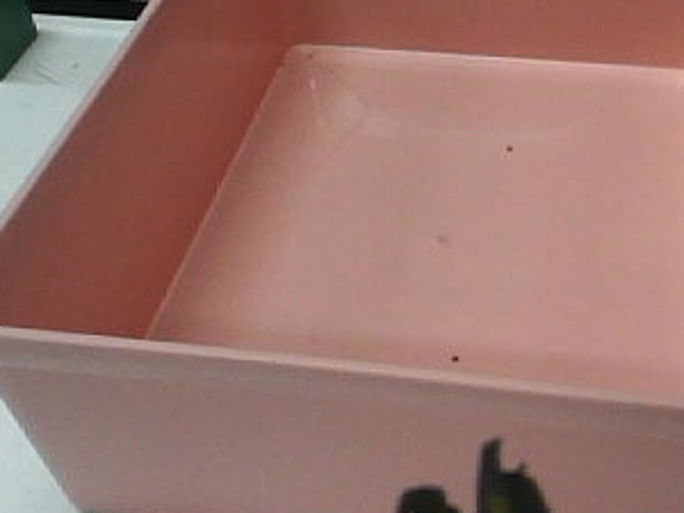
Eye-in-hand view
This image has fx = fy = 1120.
The z-distance from the camera to the pink bin located at x=345, y=427 is 32.7 centimeters.
Measured from the camera, point x=347, y=397 is 31.5 centimeters away.
The distance of the pink bin located at x=345, y=427 from point x=616, y=185 is about 23.2 centimeters.
